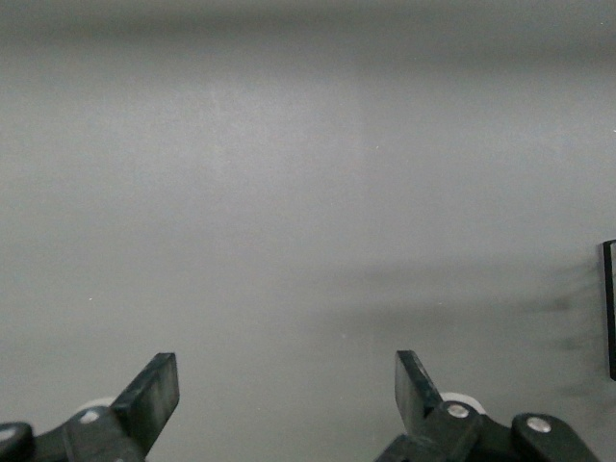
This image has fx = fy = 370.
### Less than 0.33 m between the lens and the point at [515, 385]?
nope

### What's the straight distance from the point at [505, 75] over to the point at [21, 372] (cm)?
87.0 cm

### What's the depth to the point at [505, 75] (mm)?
532 mm

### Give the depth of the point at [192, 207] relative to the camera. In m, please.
0.559 m

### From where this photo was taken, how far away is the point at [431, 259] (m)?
0.565 m

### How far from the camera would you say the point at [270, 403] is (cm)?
59.5 cm

